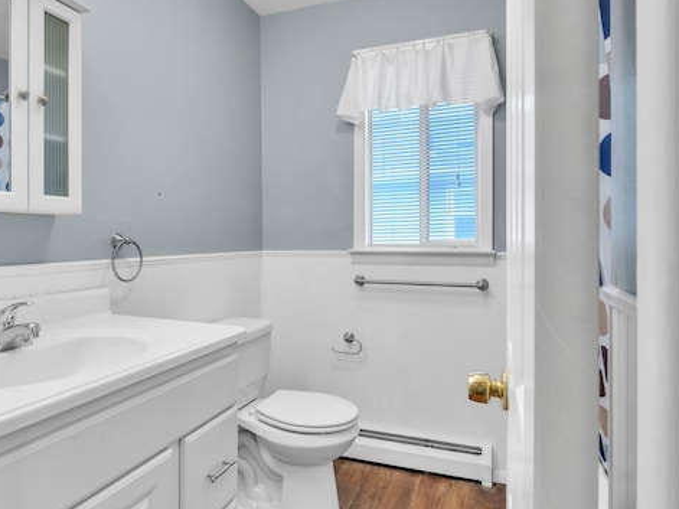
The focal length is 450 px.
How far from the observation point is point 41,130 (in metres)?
1.26

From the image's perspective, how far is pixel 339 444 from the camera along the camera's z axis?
173 cm

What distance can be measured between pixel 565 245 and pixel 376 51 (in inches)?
91.9

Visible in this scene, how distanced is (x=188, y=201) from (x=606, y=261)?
1.75m

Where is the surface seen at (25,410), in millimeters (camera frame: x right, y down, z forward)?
(-496, 246, 673)

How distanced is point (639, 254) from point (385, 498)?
2.10m

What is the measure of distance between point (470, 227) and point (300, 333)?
1.09 m

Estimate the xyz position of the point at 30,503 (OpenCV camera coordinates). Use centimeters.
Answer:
(-50, 41, 70)

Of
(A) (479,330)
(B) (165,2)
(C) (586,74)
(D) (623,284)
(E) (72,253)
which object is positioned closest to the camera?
(C) (586,74)

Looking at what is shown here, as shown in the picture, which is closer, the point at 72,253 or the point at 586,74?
the point at 586,74

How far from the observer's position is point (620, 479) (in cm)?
43

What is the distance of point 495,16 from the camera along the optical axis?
227 centimetres

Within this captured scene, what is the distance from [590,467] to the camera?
304mm

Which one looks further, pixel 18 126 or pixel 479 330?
pixel 479 330

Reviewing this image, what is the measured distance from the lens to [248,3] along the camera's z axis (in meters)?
2.49

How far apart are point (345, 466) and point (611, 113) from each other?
2169 millimetres

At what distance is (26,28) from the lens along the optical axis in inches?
47.3

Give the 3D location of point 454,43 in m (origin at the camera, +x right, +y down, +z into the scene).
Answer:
(0.56, -1.03, 2.27)

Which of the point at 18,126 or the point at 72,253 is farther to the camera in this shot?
the point at 72,253

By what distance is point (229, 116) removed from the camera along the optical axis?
2.32m

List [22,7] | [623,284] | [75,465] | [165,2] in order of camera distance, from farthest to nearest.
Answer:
[165,2] → [22,7] → [75,465] → [623,284]

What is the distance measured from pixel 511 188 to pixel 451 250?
170 cm

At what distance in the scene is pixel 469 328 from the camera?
7.52 ft
